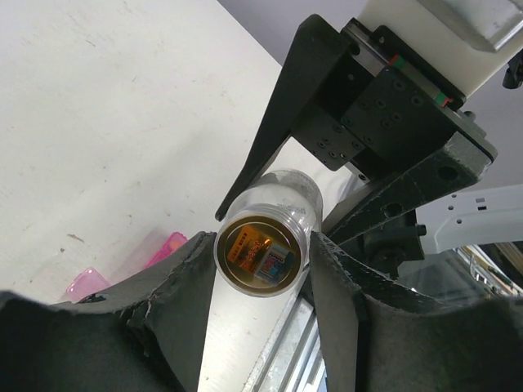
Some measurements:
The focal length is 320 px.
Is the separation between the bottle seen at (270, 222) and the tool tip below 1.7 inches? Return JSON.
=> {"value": true}
